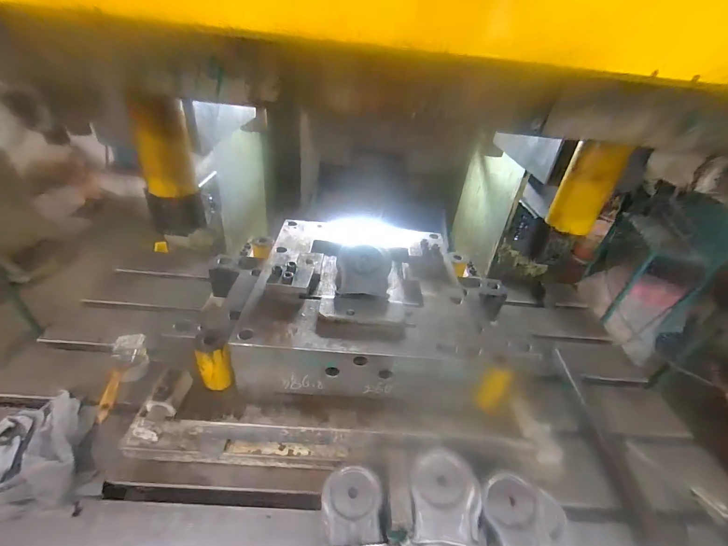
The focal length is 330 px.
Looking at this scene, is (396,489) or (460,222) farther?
(460,222)

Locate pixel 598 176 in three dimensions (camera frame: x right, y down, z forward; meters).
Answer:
(0.259, -0.107, 0.366)

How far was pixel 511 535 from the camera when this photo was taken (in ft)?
1.639

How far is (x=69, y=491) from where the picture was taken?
0.511m

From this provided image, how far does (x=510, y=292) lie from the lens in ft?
3.742

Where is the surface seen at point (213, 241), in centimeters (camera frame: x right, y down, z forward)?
(-49.1, -10.4, 108.3)

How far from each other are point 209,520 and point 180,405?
0.611 ft

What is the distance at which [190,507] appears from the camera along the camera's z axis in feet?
1.758

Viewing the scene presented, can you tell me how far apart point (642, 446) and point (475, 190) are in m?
0.941

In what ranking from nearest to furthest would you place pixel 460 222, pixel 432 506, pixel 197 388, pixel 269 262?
pixel 432 506 < pixel 197 388 < pixel 269 262 < pixel 460 222

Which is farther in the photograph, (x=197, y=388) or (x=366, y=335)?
(x=197, y=388)

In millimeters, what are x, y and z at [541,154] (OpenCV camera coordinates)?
(239, -160, 448)

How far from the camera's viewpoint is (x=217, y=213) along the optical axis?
1070 mm

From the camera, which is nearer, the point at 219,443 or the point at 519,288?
the point at 219,443

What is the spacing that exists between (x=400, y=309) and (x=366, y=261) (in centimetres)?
11.0

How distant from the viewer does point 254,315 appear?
1.719ft

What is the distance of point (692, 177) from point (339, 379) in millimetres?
475

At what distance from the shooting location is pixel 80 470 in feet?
1.733

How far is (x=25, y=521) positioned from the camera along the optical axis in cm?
48.1

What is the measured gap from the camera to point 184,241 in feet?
3.533

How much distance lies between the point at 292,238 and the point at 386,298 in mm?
277

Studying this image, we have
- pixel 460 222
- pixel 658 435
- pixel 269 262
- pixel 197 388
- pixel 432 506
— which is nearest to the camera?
pixel 432 506

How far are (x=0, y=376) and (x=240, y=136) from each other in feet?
2.759
